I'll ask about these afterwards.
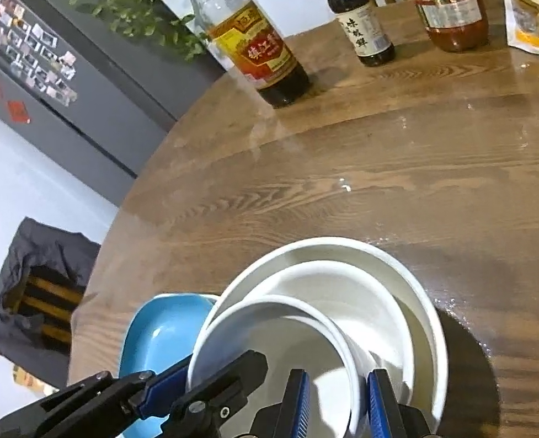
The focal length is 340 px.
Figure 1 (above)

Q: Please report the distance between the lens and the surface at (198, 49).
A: about 1.295 m
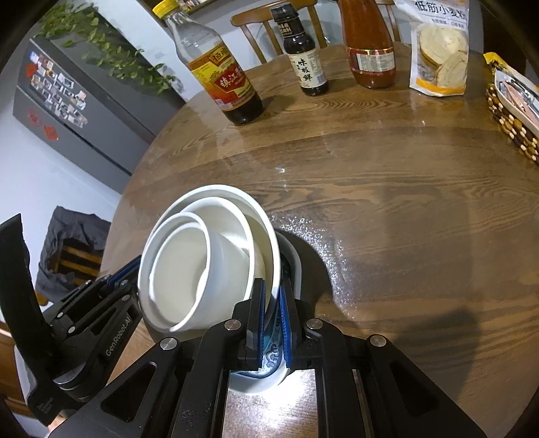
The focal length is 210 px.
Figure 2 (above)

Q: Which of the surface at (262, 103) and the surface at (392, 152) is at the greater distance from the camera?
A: the surface at (262, 103)
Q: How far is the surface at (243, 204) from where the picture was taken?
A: about 0.142 m
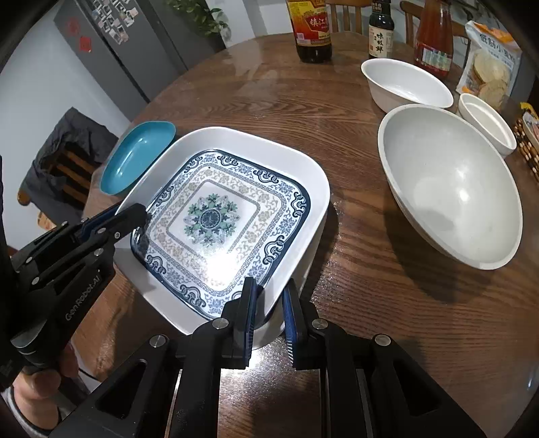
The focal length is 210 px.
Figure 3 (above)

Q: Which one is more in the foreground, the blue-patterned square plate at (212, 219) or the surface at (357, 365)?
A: the surface at (357, 365)
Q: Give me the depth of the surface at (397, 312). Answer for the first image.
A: about 0.125 m
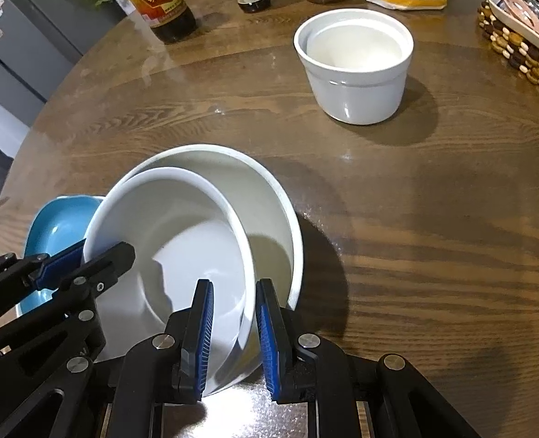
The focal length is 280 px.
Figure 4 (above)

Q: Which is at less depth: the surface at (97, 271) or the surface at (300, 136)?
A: the surface at (97, 271)
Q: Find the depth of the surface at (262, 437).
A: about 0.138 m
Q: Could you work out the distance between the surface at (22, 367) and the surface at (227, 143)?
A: about 0.213 m
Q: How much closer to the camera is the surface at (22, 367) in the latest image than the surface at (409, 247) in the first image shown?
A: 0.146 m
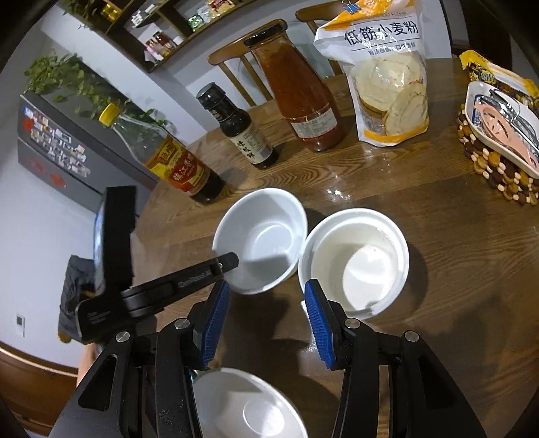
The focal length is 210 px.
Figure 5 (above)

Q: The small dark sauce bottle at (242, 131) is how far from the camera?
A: about 0.259 m
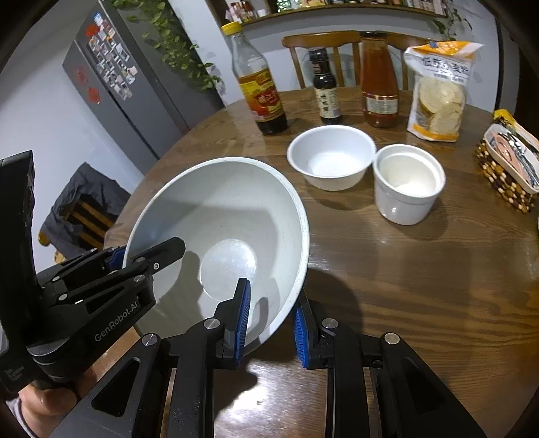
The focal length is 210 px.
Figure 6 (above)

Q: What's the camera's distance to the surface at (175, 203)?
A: about 0.164 m
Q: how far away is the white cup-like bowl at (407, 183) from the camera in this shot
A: about 0.222 m
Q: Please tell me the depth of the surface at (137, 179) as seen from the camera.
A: about 1.673 m
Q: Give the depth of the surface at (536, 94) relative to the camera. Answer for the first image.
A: about 0.211 m
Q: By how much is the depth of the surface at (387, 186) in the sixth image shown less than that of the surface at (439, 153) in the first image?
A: 0.064 m
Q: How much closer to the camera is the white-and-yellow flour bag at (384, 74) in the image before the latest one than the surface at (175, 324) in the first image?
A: 0.137 m
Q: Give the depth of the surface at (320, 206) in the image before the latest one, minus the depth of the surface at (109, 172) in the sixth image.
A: -1.164 m
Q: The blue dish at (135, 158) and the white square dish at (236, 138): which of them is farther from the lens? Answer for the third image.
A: the blue dish
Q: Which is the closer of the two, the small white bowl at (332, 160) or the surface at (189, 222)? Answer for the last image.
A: the surface at (189, 222)
